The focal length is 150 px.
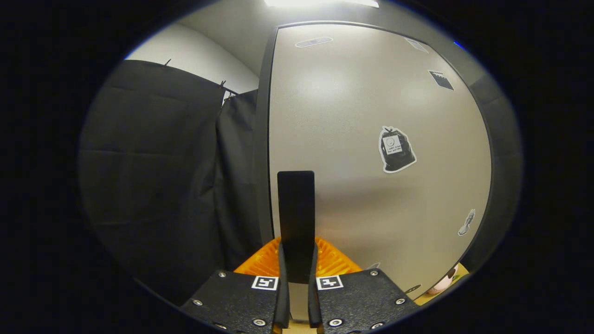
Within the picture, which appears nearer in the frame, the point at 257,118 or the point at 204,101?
the point at 257,118

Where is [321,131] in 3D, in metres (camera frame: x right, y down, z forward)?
(0.024, -0.046, 0.147)

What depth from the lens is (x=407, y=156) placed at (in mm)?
129

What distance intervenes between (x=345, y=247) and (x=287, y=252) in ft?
0.233

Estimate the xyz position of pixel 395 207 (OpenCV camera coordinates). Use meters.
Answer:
(0.105, 0.045, 0.131)

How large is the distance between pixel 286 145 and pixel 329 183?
2.48 inches

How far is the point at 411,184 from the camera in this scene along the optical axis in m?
0.128

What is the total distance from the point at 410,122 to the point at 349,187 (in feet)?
0.383

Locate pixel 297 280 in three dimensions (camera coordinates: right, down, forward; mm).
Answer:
(0, 126, 111)

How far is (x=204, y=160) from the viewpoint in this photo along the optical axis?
642 millimetres

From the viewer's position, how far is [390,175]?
133mm

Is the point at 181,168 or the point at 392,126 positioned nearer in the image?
the point at 392,126

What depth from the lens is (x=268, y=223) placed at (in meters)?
0.151

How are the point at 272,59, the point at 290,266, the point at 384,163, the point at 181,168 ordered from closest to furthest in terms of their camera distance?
the point at 290,266
the point at 384,163
the point at 272,59
the point at 181,168

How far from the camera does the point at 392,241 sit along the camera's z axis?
13.0cm

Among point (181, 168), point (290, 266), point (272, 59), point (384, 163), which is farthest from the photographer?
point (181, 168)

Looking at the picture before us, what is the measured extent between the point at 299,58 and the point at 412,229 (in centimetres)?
29.8

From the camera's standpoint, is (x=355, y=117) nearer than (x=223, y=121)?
Yes

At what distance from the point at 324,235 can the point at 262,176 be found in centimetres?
9.9

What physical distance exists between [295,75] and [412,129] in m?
0.160

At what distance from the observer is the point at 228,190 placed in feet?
1.990

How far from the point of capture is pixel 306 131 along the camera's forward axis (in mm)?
149

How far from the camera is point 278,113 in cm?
15.6
